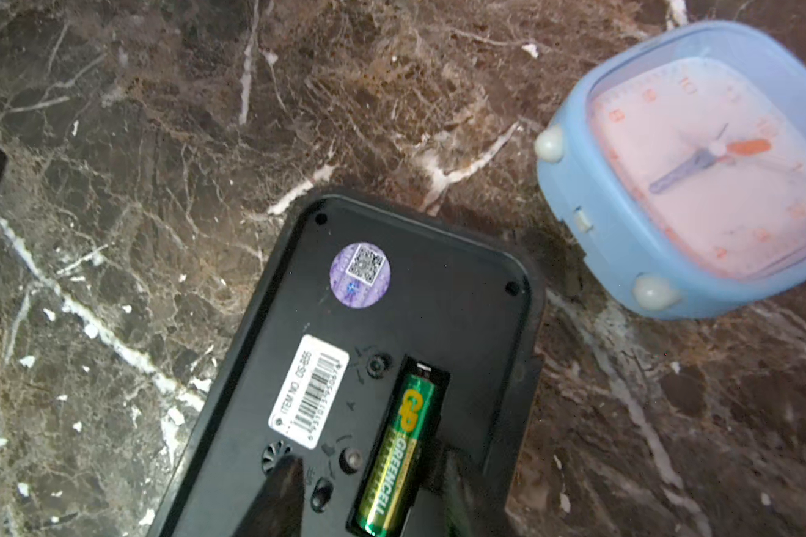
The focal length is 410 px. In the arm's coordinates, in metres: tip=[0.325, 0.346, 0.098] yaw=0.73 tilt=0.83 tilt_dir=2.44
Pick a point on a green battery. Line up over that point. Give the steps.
Green battery: at (398, 452)
Spot straight below the gripper: (392, 452)
Gap right in the image ≈ 0.002 m
Gap up in the image ≈ 0.001 m
Image right, in the arm's axes = (cos(yaw), sin(yaw)) = (cos(0.73), sin(0.73)) = (0.745, 0.667)
Image up, in the arm's axes = (-sin(yaw), cos(yaw)) = (-0.667, 0.745)
Move = gap right * image right + gap up * image up = 0.002 * (0.745, 0.667) + 0.001 * (-0.667, 0.745) = (0.001, 0.002) m
New position = tip + move = (0.325, 0.346) + (0.001, 0.002) = (0.326, 0.348) m
Length of the move = sqrt(0.001^2 + 0.002^2) = 0.002 m
Lined up before moving (within 0.02 m)? 0.002 < 0.02, so yes
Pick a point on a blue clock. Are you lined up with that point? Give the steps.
Blue clock: at (709, 165)
Spot straight below the gripper: (392, 452)
Gap right in the image ≈ 0.113 m
Gap up in the image ≈ 0.089 m
Image right, in the arm's axes = (cos(yaw), sin(yaw)) = (cos(0.73), sin(0.73)) = (0.745, 0.667)
Image up, in the arm's axes = (-sin(yaw), cos(yaw)) = (-0.667, 0.745)
Move = gap right * image right + gap up * image up = 0.113 * (0.745, 0.667) + 0.089 * (-0.667, 0.745) = (0.025, 0.142) m
New position = tip + move = (0.325, 0.346) + (0.025, 0.142) = (0.350, 0.488) m
Length of the move = sqrt(0.025^2 + 0.142^2) = 0.144 m
Lined up (within 0.02 m)? 0.144 >= 0.02, so no
